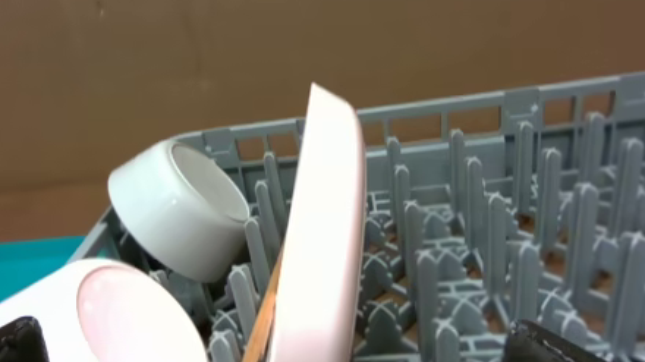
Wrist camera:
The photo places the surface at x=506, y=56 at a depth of 57.6 centimetres.
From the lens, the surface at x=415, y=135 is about 46.9 centimetres away.
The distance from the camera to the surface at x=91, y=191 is 63.3 centimetres.
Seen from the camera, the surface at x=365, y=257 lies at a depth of 37.1 centimetres.
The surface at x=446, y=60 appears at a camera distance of 57.8 centimetres.
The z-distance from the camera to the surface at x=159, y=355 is 22.5 centimetres.
